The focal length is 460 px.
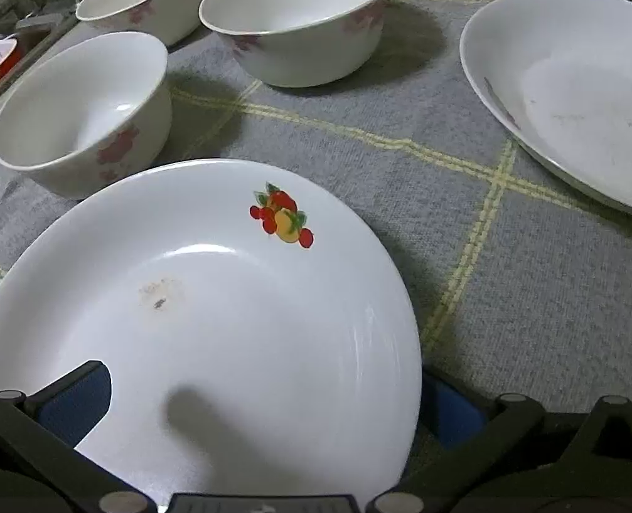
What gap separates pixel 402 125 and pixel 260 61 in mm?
79

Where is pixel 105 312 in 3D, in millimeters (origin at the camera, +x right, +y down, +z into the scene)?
(-90, 24, 185)

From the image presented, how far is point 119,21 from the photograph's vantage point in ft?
0.880

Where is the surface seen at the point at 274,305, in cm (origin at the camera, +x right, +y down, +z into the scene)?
(-1.5, 1.8, 17.2)

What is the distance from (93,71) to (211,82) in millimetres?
75

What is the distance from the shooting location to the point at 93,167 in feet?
0.651

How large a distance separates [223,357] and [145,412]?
0.037 meters

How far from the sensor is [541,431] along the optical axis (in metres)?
0.078

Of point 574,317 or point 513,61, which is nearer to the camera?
point 574,317

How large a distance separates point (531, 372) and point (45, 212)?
255 mm

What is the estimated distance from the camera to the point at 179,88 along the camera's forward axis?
10.90 inches

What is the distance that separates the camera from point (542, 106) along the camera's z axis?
20.9 centimetres

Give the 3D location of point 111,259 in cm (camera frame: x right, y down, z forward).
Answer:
(-8.9, 0.2, 19.1)

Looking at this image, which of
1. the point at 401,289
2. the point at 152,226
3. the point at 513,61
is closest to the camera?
the point at 401,289

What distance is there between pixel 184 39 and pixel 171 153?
129 millimetres

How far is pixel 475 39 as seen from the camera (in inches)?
8.28

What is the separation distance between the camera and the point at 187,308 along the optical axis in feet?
0.589

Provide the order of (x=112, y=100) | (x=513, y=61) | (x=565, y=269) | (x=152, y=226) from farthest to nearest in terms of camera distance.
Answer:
(x=112, y=100)
(x=513, y=61)
(x=152, y=226)
(x=565, y=269)

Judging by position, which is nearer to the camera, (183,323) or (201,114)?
(183,323)

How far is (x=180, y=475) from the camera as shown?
14.4 centimetres

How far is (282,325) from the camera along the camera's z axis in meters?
0.168

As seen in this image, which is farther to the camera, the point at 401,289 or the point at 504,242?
the point at 504,242

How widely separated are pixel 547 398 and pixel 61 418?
0.148 meters
